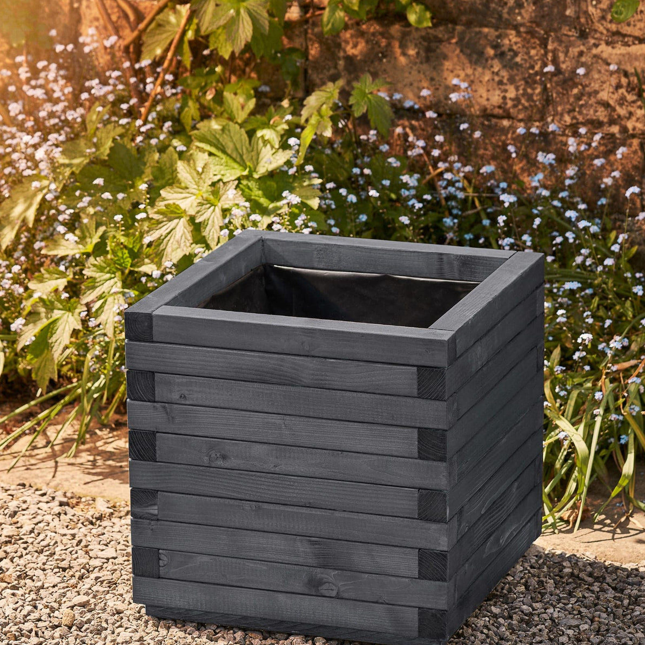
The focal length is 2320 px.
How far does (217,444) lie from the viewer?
207 inches

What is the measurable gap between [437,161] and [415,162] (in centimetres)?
10

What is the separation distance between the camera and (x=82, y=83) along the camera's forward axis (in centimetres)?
1012

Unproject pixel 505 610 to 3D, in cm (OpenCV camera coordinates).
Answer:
(45, 71, 572)

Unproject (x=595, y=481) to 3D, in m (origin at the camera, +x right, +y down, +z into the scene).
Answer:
(0.86, 0.50, 7.31)

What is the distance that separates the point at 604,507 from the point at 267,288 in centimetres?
135

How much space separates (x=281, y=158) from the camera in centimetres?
784

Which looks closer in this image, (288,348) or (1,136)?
(288,348)

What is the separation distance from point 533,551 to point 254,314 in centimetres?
140

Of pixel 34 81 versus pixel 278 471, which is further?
pixel 34 81

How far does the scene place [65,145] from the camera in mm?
8693

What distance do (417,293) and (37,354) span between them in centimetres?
196

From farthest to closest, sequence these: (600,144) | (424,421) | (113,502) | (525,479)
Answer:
(600,144)
(113,502)
(525,479)
(424,421)

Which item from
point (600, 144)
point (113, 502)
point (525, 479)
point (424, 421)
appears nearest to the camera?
point (424, 421)

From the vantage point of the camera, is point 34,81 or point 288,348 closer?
point 288,348

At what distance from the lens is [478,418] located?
17.4 feet

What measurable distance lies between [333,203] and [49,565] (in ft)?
8.41

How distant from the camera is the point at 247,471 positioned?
5.26 m

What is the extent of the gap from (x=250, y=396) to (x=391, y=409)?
35 centimetres

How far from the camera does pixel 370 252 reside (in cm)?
600

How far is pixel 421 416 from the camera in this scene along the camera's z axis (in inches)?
195

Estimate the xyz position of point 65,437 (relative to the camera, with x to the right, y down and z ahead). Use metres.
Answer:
(-0.89, 0.40, 8.05)

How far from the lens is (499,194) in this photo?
29.0 ft
